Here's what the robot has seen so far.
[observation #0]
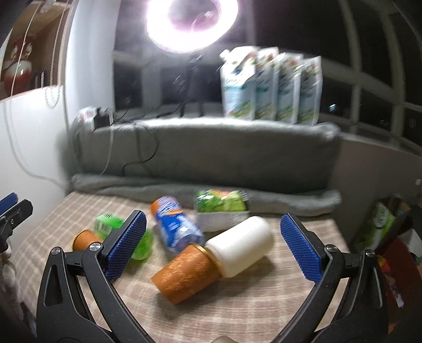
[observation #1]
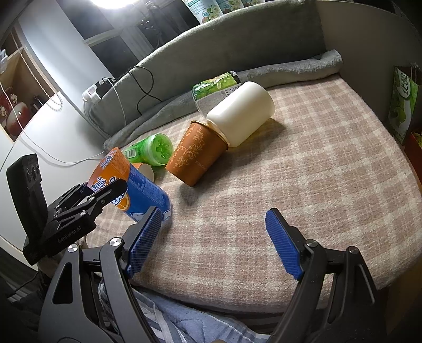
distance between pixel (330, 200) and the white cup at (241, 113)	0.161m
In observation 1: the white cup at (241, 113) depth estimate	0.217m
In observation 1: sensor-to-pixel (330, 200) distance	0.139m
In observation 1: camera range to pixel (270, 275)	0.128m
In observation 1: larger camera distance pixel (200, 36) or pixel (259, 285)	Pixel (200, 36)
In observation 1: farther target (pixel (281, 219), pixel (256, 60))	Pixel (256, 60)
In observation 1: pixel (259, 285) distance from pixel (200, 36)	0.449m
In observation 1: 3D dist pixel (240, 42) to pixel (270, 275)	0.417m
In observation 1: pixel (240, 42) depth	0.282m
